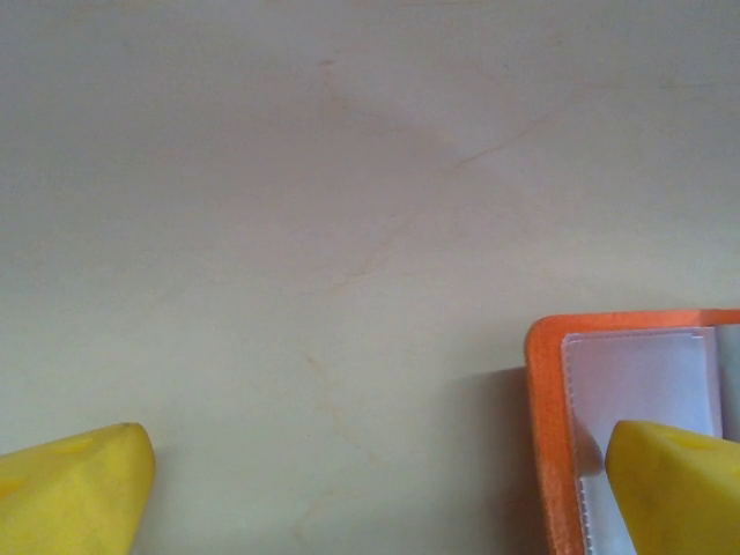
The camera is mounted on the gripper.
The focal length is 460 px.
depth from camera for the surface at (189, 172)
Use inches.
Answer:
4.4 inches.
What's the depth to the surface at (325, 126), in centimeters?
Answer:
12.0 centimeters.
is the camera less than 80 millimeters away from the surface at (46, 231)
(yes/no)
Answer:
No.
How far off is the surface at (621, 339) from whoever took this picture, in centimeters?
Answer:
10.8 centimeters.
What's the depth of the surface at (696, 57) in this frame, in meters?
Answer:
0.145 meters.
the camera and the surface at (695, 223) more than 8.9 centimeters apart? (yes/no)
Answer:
Yes.
